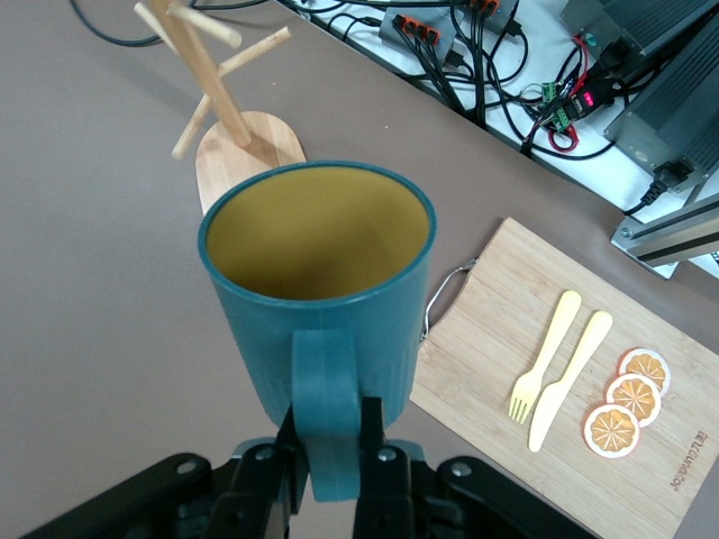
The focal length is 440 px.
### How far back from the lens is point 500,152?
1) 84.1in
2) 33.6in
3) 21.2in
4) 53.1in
3

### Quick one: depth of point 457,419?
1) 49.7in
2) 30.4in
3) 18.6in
3

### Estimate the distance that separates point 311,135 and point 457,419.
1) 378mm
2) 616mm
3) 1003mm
1

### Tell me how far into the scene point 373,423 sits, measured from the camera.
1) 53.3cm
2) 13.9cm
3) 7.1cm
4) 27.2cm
2

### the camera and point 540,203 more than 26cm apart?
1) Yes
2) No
1

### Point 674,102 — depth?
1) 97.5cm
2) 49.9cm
2

